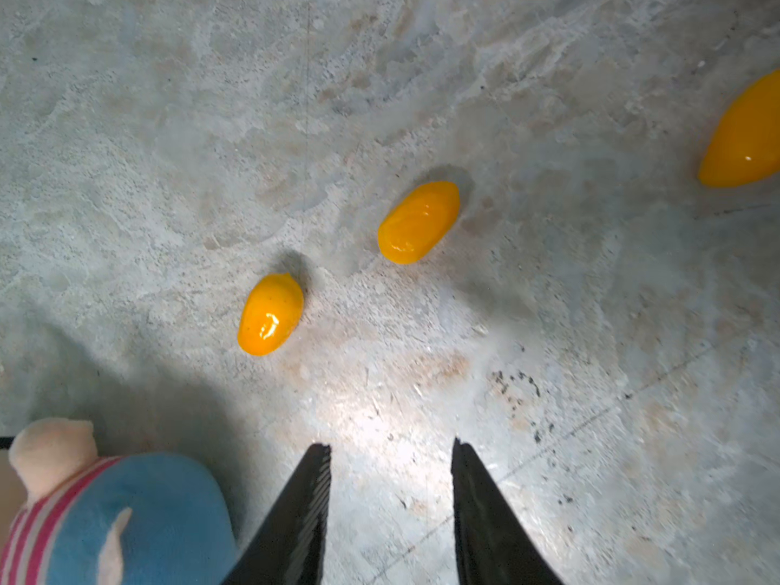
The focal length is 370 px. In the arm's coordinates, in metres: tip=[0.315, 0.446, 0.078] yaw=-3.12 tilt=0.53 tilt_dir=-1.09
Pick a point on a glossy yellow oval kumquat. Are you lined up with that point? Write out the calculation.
Glossy yellow oval kumquat: at (273, 308)
Going straight down, the gripper lands at: (422, 379)
Gap right in the picture ≈ -0.061 m
Gap up in the picture ≈ 0.030 m
Picture right, in the arm's axes = (cos(yaw), sin(yaw)) = (cos(-3.12), sin(-3.12)) = (-1.000, -0.022)
Picture up, in the arm's axes = (-sin(yaw), cos(yaw)) = (0.022, -1.000)
Move = gap right * picture right + gap up * picture up = -0.061 * (-1.000, -0.022) + 0.030 * (0.022, -1.000) = (0.062, -0.029) m
Goal = tip + move = (0.315, 0.446) + (0.062, -0.029) = (0.377, 0.417) m
Length of the move = sqrt(0.062^2 + (-0.029)^2) = 0.068 m
Lined up (within 0.02 m)? 0.068 >= 0.02, so no
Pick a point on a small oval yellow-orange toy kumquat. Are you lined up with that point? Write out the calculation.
Small oval yellow-orange toy kumquat: at (778, 118)
Going straight down, the gripper lands at: (422, 379)
Gap right in the picture ≈ 0.115 m
Gap up in the picture ≈ 0.092 m
Picture right, in the arm's axes = (cos(yaw), sin(yaw)) = (cos(-3.12), sin(-3.12)) = (-1.000, -0.022)
Picture up, in the arm's axes = (-sin(yaw), cos(yaw)) = (0.022, -1.000)
Move = gap right * picture right + gap up * picture up = 0.115 * (-1.000, -0.022) + 0.092 * (0.022, -1.000) = (-0.113, -0.095) m
Goal = tip + move = (0.315, 0.446) + (-0.113, -0.095) = (0.202, 0.351) m
Length of the move = sqrt((-0.113)^2 + (-0.095)^2) = 0.148 m
Lined up (within 0.02 m)? 0.148 >= 0.02, so no
